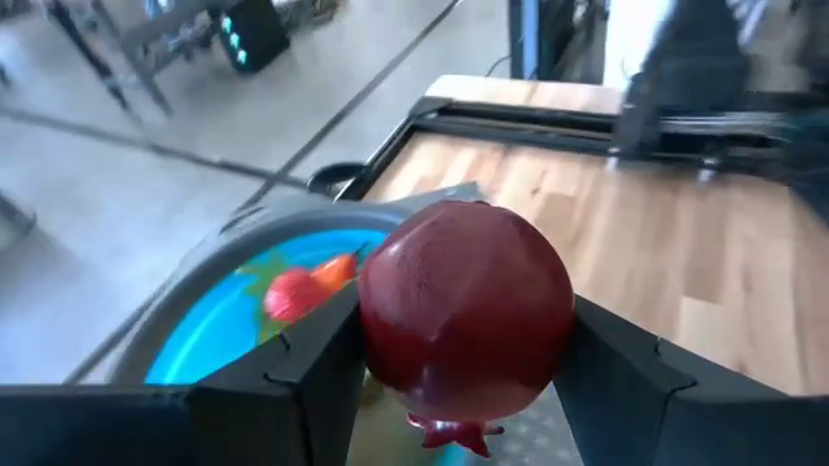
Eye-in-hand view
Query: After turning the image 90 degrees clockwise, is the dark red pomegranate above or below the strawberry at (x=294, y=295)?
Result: Below.
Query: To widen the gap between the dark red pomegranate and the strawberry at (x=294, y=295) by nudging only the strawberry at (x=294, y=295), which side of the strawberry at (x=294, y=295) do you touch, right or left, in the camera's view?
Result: Right.
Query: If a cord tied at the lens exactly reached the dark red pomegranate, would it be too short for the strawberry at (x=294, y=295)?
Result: Yes.
